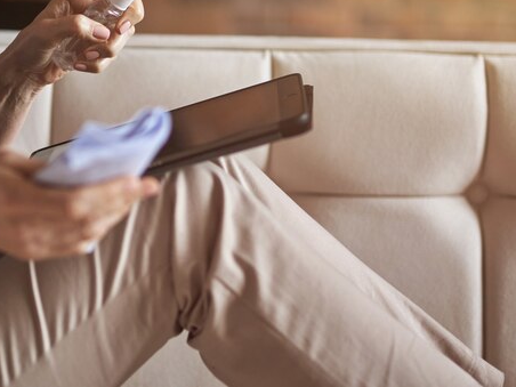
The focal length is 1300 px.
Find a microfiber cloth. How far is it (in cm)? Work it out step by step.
Pixel: (110, 150)
Endpoints: (37, 180), (171, 123)
Size in the image = sqrt((171 - 37)^2 + (180 - 123)^2) = 146 px
Actual size ≈ 10.2 cm
Depth = focal length * actual size / size in the image = 1300 * 10.2 / 146 = 90.8 cm
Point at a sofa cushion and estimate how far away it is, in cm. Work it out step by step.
Pixel: (386, 125)
Endpoints: (274, 145), (486, 113)
Size in the image = sqrt((486 - 274)^2 + (145 - 113)^2) = 214 px
Actual size ≈ 22.7 cm
Depth = focal length * actual size / size in the image = 1300 * 22.7 / 214 = 137.9 cm
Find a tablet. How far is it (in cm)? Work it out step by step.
Pixel: (228, 123)
Endpoints: (32, 155), (311, 101)
Size in the image = sqrt((311 - 32)^2 + (155 - 101)^2) = 284 px
Actual size ≈ 23.7 cm
Depth = focal length * actual size / size in the image = 1300 * 23.7 / 284 = 108.5 cm
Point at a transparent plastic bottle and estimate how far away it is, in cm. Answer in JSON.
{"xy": [101, 15], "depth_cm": 124.8}
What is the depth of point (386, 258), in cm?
136.8
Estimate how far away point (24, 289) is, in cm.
105.0
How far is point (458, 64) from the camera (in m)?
1.394
